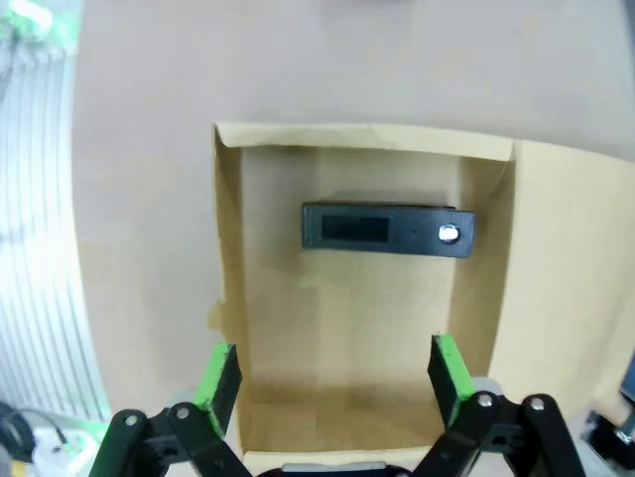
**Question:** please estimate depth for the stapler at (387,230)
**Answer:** 25.5 centimetres

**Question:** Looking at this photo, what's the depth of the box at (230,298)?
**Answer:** 24.2 centimetres

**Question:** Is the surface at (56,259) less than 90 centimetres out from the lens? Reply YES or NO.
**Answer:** YES

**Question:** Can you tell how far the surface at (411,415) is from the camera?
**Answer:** 28.5 centimetres

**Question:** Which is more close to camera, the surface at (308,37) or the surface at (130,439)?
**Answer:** the surface at (130,439)

